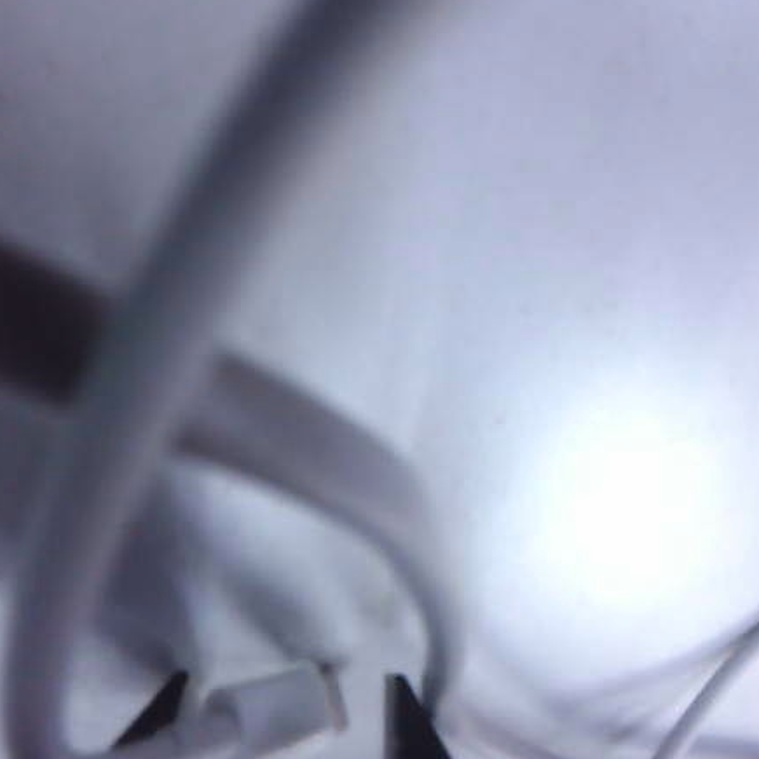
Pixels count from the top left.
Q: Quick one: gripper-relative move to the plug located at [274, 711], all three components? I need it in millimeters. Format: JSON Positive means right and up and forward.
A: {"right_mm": -3, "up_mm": -10, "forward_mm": 5}
